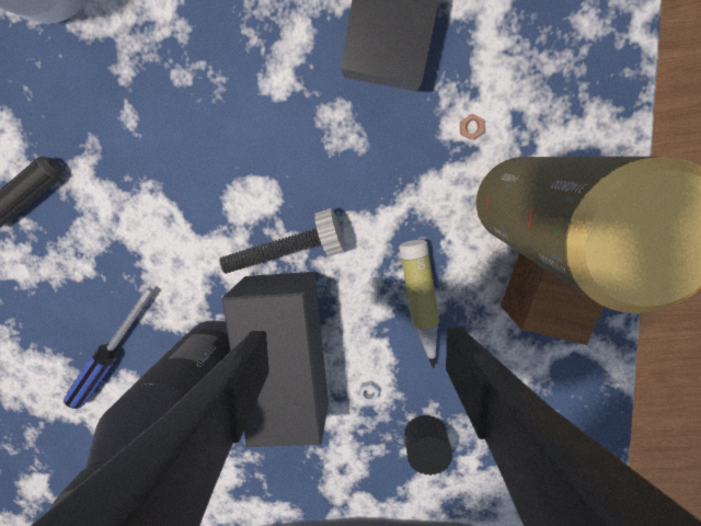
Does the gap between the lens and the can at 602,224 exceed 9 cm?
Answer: yes
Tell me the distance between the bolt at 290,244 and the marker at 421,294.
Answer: 8.8 cm
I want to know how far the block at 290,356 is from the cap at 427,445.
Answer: 11.8 cm
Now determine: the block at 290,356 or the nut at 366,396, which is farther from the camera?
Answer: the nut
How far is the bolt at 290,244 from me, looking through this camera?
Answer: 25.8 cm
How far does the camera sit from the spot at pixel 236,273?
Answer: 28.5 cm
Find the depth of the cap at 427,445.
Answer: 28.3 cm
